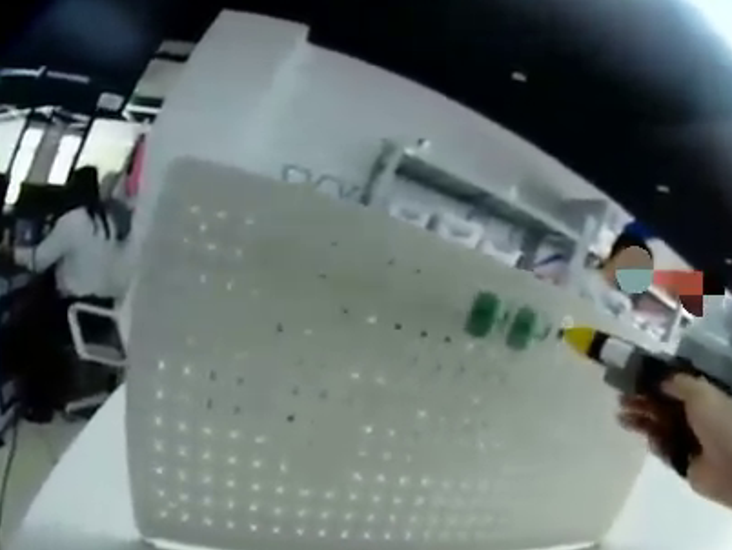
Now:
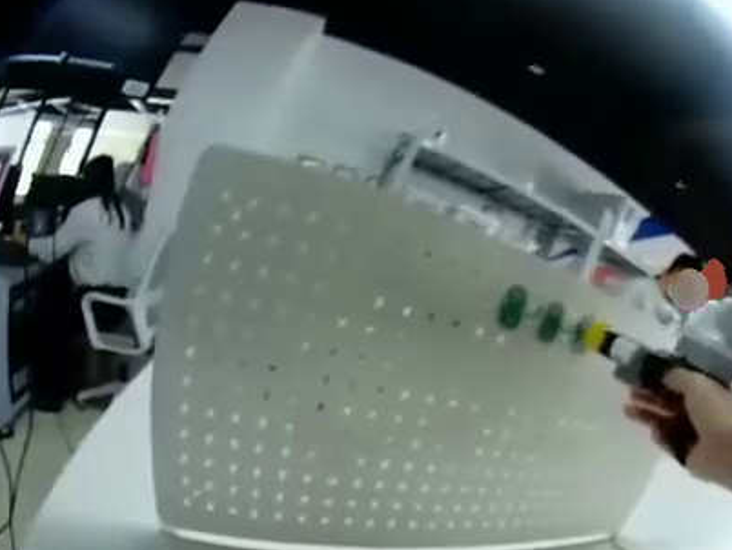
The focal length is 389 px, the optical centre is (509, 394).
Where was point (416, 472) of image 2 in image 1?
[390, 483]
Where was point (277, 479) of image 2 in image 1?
[251, 491]
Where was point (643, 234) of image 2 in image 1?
[627, 238]
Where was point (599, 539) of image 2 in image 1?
[583, 549]
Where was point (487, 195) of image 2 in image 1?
[470, 203]
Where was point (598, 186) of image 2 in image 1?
[582, 192]
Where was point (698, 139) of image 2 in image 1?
[682, 143]
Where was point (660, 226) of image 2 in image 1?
[643, 231]
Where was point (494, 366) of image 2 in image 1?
[467, 375]
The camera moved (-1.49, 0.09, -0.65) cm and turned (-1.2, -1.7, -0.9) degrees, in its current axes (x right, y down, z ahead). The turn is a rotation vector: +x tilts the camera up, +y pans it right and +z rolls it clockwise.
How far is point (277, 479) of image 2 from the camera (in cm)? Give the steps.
In image 1: (251, 491)
Lens distortion: too large to triangulate
Depth by eye ~ 32.1 cm
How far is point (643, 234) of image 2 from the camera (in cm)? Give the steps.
In image 1: (627, 238)
Lens distortion: too large to triangulate
Depth by eye ~ 359.4 cm
